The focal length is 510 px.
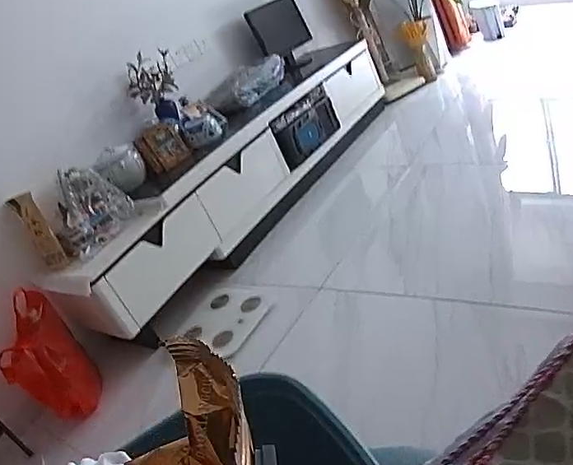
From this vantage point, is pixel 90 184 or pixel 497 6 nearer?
pixel 90 184

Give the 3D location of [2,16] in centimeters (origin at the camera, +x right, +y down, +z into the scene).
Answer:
(-92.9, -79.2, 142.6)

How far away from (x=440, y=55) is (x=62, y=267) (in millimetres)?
2496

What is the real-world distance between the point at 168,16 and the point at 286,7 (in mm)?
720

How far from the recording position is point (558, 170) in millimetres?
1583

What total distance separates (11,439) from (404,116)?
2.209 metres

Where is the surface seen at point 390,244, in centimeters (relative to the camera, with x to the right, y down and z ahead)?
(32.3, 3.2, 155.8)

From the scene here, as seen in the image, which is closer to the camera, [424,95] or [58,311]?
[58,311]

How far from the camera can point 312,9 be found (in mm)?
2708

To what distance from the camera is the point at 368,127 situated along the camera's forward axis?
2501 millimetres

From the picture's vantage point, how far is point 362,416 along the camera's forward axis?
1.028m

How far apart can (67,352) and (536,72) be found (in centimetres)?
259.8

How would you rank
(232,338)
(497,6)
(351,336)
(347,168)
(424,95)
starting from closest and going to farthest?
(351,336) → (232,338) → (347,168) → (424,95) → (497,6)

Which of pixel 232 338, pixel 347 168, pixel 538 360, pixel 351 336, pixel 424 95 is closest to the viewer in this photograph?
pixel 538 360

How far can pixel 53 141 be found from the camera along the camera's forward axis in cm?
157.5

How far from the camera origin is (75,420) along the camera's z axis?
1.363 metres

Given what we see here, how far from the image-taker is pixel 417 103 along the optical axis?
2564 millimetres

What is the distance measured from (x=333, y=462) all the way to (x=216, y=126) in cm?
167.9

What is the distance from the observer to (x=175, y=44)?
199.4cm

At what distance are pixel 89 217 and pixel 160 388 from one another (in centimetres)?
58.0

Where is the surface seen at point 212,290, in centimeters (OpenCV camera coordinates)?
(-25.2, 19.6, 171.4)

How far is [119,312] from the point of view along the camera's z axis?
4.612 feet

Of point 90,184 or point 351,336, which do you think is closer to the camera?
point 351,336
